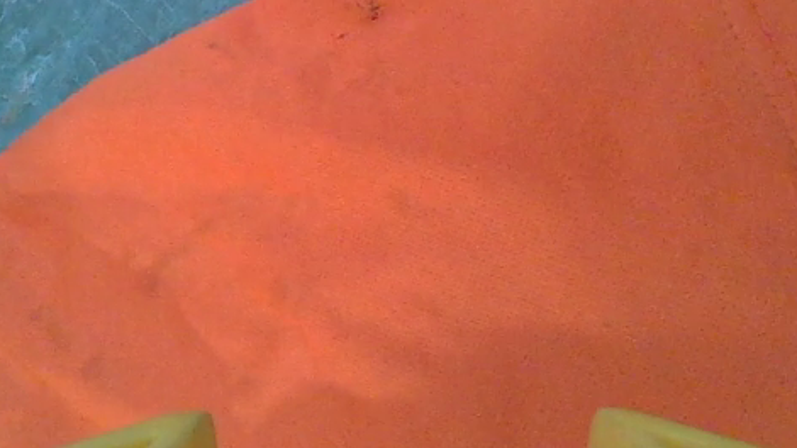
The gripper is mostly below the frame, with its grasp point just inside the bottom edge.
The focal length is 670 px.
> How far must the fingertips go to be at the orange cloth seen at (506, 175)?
10.7 cm
